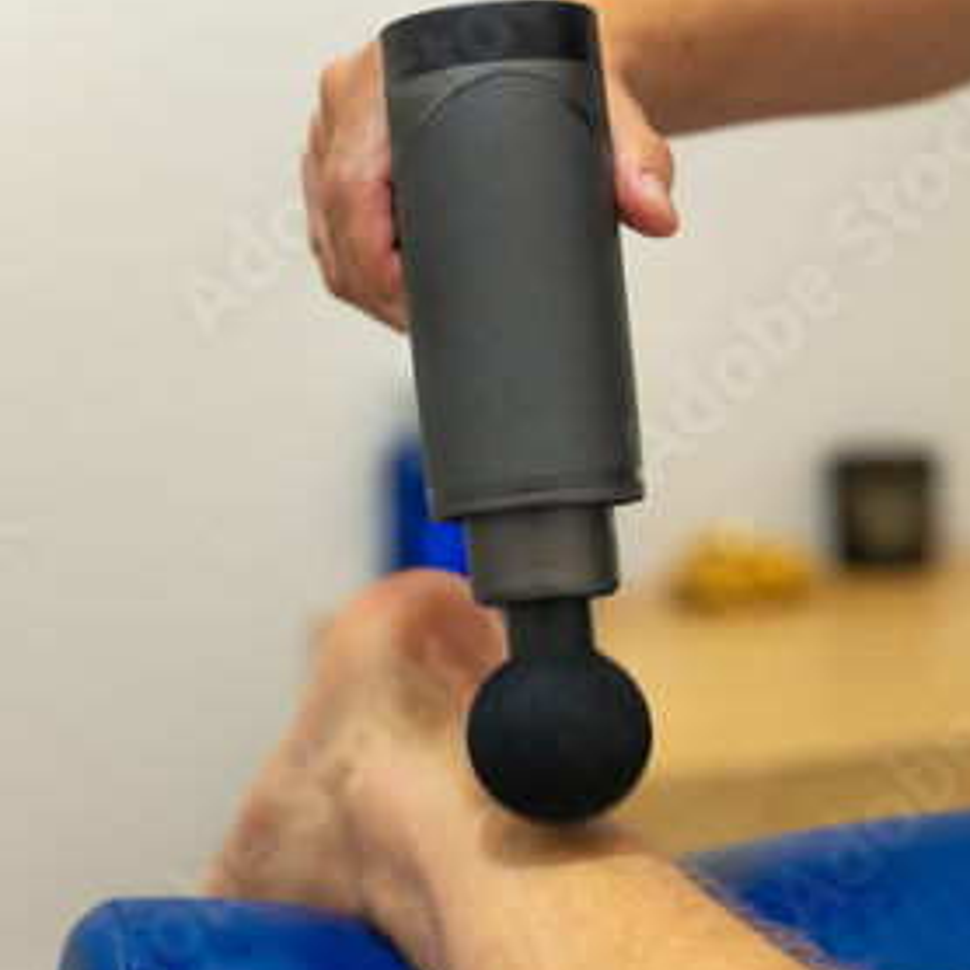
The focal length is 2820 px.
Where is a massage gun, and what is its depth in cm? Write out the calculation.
Position in the image: (521, 371)
Endpoints: (486, 8), (570, 818)
Size in pixels = √((570 − 486)² + (818 − 8)²) = 814 px
Real size ≈ 22.0 cm
Depth = focal length × real size ÷ size in pixels = 2820 × 22.0 ÷ 814 = 76.2 cm
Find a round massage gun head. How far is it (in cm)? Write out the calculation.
Position in the image: (556, 724)
Endpoints: (539, 605), (573, 821)
Size in pixels = √((573 − 539)² + (821 − 605)²) = 219 px
Real size ≈ 6.0 cm
Depth = focal length × real size ÷ size in pixels = 2820 × 6.0 ÷ 219 = 77.3 cm
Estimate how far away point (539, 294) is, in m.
0.76
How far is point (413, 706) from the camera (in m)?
0.94
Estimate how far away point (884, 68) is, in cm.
108.4
